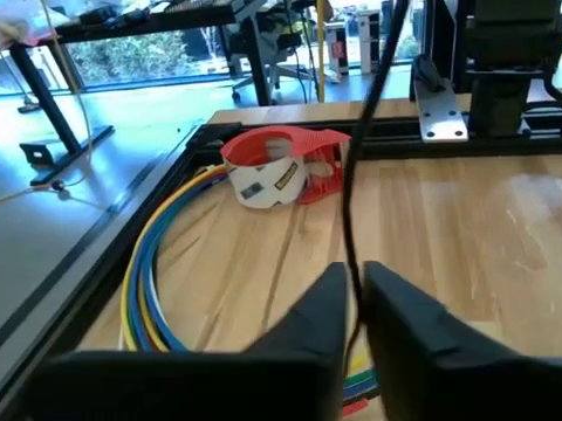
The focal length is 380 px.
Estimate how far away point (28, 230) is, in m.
1.908
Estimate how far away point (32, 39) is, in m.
1.685
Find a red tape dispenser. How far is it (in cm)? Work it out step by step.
Position in the image: (290, 164)
Edge pixels: (228, 171), (337, 159)
Size in the image = √((337 - 228)² + (171 - 159)²) = 110 px
Physical size ≈ 11.4 cm
Distance from the camera = focal length · physical size / size in the image = 380 · 11.4 / 110 = 39.4 cm
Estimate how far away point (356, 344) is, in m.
0.266
